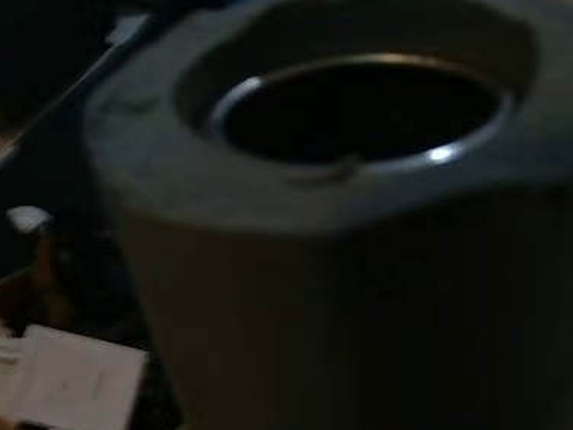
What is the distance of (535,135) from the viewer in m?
0.064

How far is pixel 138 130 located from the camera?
0.081 meters

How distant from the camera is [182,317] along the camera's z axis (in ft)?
0.244

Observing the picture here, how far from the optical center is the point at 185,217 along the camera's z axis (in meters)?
0.070

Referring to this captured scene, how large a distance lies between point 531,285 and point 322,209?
0.075ft

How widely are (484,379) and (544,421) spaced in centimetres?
1.2

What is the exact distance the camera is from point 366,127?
0.319ft

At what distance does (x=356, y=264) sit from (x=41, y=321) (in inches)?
27.64

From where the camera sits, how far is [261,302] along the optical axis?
69mm

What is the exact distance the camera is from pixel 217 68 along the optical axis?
0.090m

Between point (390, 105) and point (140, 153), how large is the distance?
0.039 meters

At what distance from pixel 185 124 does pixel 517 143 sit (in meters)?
0.044

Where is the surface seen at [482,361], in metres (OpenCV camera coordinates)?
(0.021, 0.016, 0.067)

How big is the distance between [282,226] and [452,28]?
4.3 centimetres

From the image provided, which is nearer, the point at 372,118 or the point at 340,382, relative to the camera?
the point at 340,382

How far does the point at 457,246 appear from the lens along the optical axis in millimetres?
59

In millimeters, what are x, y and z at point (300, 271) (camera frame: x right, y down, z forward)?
(2, 6, 66)

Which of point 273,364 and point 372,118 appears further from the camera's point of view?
point 372,118

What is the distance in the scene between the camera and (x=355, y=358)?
6.8 centimetres

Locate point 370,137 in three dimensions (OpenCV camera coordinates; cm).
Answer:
(1.3, -1.2, 9.7)

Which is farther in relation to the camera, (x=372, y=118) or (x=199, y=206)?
(x=372, y=118)
